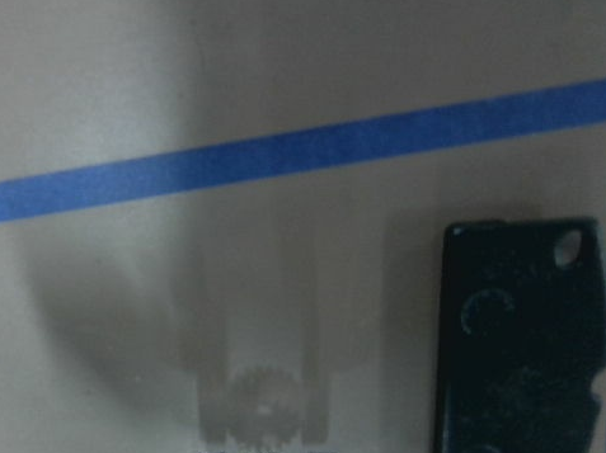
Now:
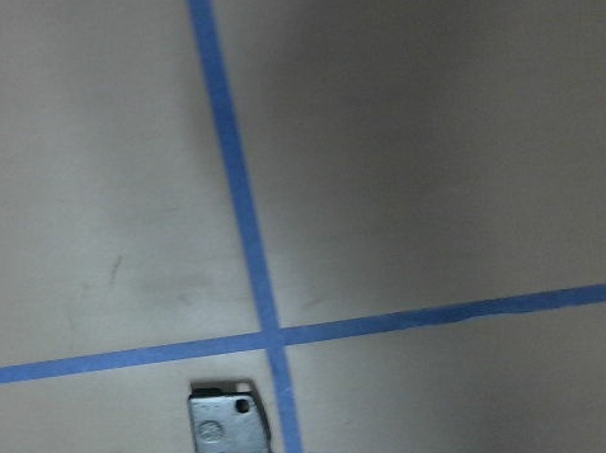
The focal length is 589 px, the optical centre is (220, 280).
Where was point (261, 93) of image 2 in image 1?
out of view
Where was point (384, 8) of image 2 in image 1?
out of view
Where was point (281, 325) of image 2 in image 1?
out of view
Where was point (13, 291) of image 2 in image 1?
out of view
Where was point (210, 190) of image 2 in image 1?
out of view
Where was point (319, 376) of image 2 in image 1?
out of view
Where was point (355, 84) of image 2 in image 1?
out of view
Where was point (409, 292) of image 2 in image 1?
out of view
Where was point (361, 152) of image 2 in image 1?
out of view
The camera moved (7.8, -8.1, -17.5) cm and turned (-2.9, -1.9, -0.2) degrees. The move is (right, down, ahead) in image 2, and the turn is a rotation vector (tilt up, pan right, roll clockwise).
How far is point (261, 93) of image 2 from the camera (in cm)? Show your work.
In image 1: out of view, so can't triangulate
Estimated depth ≈ 25.9 cm
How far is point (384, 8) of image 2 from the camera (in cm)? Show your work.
In image 1: out of view, so can't triangulate
Estimated depth ≈ 24.4 cm
